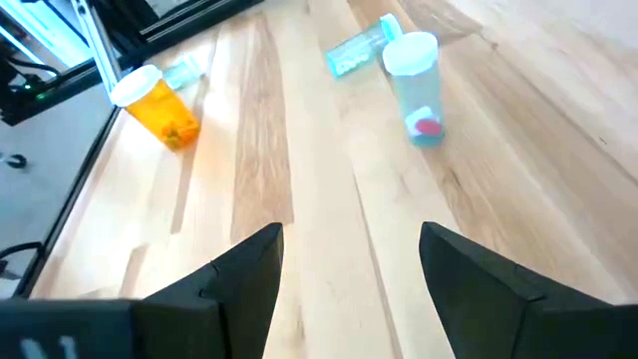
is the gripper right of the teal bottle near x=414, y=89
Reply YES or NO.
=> NO
